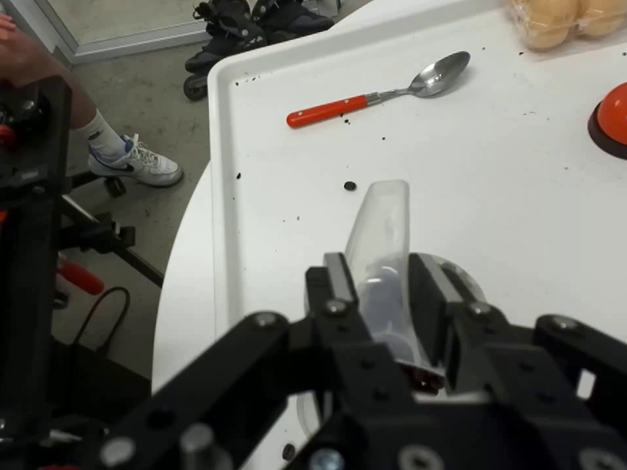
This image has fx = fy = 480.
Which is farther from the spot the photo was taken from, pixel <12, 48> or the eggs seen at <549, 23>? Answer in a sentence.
Pixel <12, 48> is the farther one.
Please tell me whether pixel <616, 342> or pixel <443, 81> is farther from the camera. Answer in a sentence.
It's pixel <443, 81>.
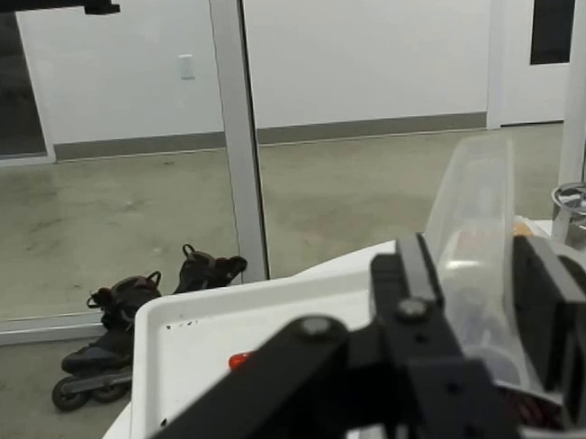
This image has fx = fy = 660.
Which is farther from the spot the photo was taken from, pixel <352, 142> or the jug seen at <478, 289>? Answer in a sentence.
Pixel <352, 142> is the farther one.
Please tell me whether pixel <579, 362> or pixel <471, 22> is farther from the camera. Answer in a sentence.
It's pixel <471, 22>.
